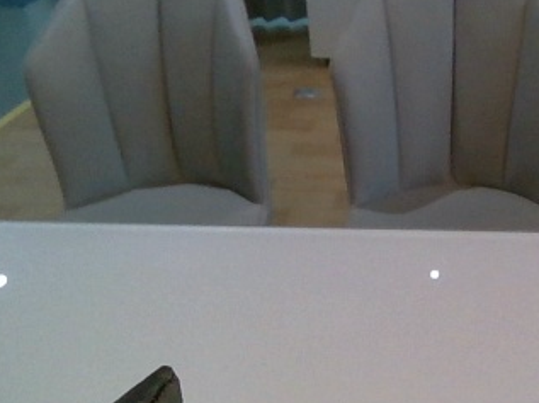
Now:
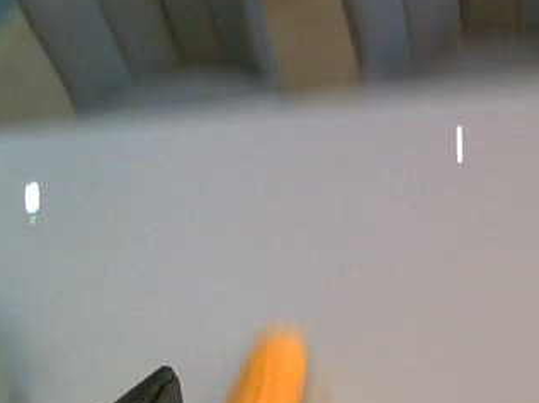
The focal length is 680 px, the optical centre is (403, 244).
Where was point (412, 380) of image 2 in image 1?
out of view
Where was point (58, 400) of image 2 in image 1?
out of view
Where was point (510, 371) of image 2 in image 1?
out of view
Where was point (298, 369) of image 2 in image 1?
out of view
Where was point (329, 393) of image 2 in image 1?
out of view
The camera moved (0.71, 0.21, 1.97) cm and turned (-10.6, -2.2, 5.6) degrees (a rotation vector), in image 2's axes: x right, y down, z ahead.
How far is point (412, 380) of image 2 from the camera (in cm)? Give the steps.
In image 1: out of view, so can't triangulate
Estimated depth ≈ 46.2 cm
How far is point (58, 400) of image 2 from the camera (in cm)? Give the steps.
In image 1: out of view, so can't triangulate
Estimated depth ≈ 48.3 cm
